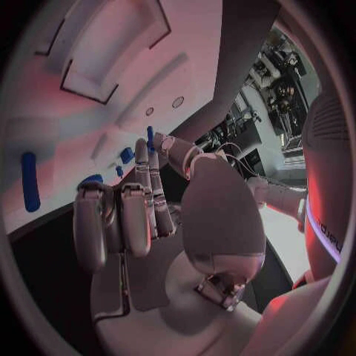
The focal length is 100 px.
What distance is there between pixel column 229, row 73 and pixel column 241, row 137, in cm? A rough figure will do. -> About 132 centimeters.
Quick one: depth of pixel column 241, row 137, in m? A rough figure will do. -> About 1.16 meters.
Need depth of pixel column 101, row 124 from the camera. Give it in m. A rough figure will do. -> About 0.09 meters.
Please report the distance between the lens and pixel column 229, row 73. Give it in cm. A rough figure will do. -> About 14 centimeters.
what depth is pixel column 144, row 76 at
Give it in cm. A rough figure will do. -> About 8 centimeters.
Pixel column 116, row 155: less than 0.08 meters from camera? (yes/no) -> No.
